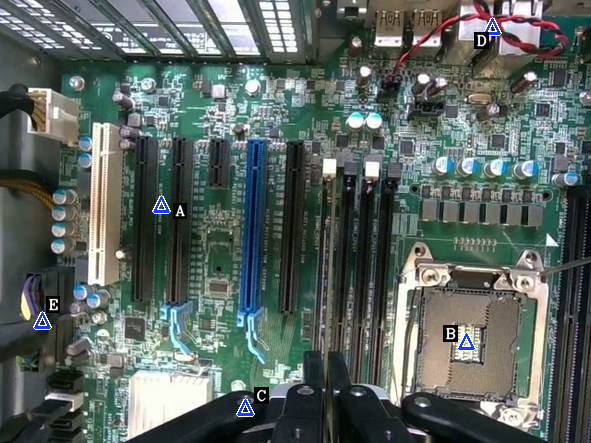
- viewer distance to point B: 19.0 cm
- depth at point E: 16.1 cm
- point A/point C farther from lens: point A
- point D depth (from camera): 15.6 cm
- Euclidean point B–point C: 14.4 cm
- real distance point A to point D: 18.3 cm
